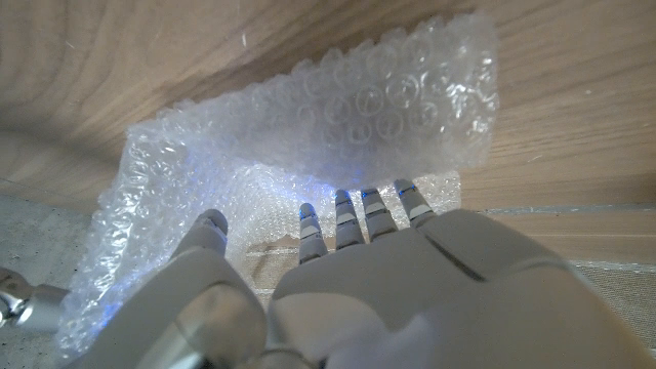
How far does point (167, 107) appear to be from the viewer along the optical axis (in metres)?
0.13

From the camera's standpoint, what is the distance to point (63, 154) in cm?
21.3

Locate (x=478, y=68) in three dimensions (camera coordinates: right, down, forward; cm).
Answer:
(5.4, -3.9, 7.9)

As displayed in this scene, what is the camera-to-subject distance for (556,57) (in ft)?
0.26

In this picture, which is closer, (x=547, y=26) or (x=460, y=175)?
(x=547, y=26)

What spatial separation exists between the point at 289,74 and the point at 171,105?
7.7cm

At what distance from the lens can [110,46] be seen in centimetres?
9.8

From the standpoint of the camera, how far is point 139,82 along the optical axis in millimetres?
115

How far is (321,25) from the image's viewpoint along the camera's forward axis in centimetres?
7.9

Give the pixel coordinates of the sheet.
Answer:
(338,114)

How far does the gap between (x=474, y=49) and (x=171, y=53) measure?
11.7cm

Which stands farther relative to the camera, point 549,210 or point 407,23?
point 549,210

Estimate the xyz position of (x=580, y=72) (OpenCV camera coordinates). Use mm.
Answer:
(92, -39, 82)

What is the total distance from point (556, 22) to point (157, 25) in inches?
5.31

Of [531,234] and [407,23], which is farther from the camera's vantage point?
[531,234]

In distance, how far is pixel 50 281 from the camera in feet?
1.89

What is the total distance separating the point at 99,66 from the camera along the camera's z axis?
0.11 meters

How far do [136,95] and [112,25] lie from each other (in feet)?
0.14
